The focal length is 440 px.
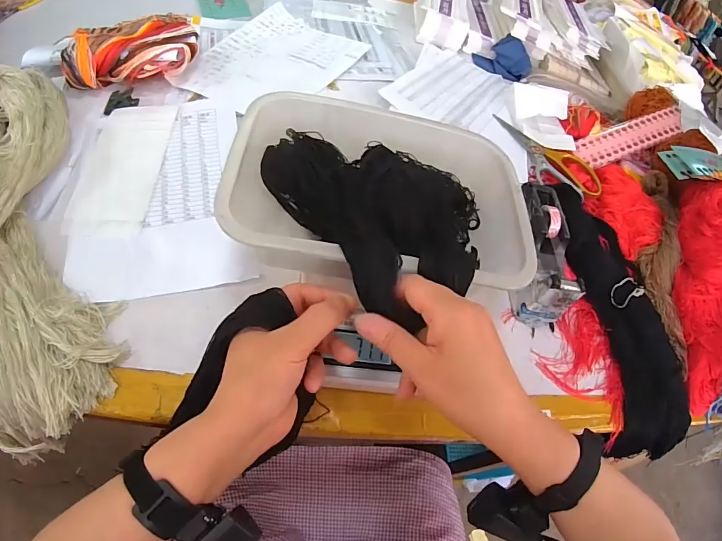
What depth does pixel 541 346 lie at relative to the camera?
17.86 inches

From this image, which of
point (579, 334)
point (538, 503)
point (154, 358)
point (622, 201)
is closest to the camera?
point (538, 503)

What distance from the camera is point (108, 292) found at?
1.222ft

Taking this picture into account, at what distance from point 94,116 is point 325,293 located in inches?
17.18

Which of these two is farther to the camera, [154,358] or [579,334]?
[579,334]

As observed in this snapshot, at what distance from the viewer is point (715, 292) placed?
43.5cm

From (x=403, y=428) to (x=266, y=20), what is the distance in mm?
693

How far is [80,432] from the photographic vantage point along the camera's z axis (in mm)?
776

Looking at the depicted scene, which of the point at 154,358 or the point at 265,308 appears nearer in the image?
the point at 265,308

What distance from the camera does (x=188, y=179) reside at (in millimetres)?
467

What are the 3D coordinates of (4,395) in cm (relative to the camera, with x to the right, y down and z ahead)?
(-31.3, 10.3, 27.9)

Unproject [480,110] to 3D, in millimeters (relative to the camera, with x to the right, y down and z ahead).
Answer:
(198, -265, 670)

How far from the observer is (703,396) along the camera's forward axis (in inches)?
17.81

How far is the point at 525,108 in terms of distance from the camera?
660mm

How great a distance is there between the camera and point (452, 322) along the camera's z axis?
0.274 meters

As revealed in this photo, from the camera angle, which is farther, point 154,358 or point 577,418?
point 577,418

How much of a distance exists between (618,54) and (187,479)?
1.035 metres

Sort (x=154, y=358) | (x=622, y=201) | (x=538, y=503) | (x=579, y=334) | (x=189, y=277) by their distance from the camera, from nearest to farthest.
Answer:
(x=538, y=503) < (x=154, y=358) < (x=189, y=277) < (x=579, y=334) < (x=622, y=201)

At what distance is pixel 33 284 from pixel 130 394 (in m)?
0.151

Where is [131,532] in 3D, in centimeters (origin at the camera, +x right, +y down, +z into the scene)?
(-14.7, 16.8, 21.7)

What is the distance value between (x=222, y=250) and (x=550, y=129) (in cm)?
59.0

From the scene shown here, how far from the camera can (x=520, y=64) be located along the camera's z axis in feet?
2.483

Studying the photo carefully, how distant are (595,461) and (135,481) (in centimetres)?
31.4
